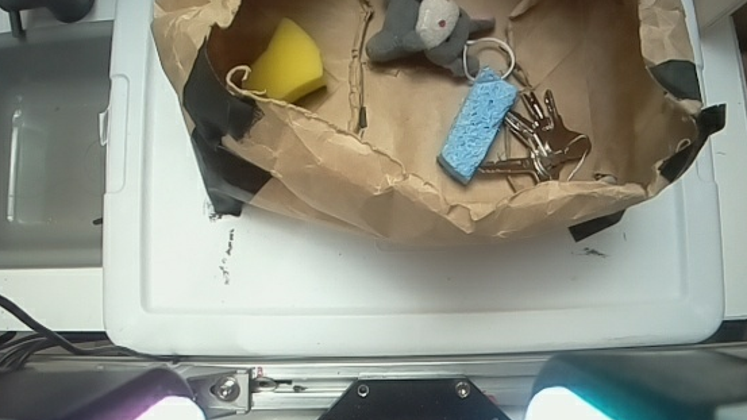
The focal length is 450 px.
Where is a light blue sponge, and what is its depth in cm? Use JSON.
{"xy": [492, 96], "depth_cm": 28.3}
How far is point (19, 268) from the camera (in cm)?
33.0
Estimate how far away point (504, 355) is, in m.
0.294
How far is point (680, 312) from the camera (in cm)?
29.1
